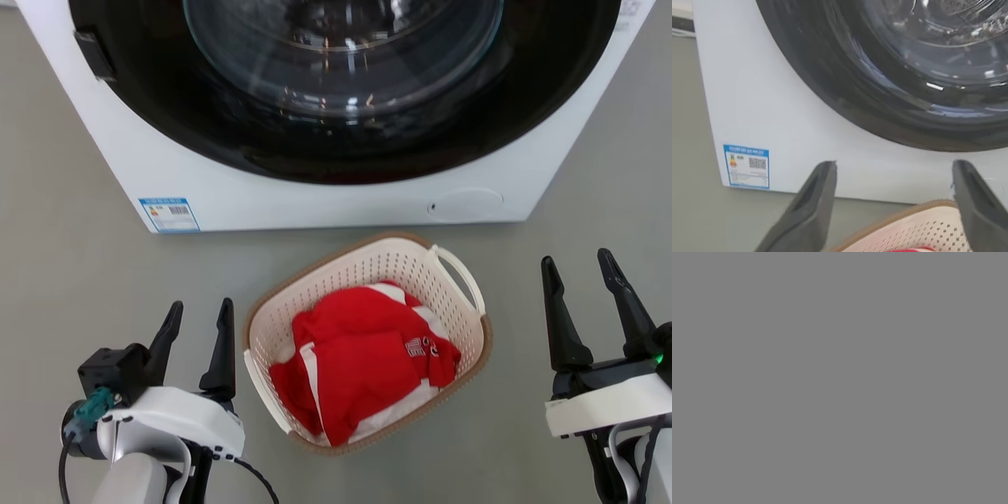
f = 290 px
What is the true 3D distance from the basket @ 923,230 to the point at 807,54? Approx. 0.329 metres
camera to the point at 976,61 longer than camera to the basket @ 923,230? No
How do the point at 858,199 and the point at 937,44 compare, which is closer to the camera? The point at 937,44
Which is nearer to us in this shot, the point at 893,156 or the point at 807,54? The point at 807,54
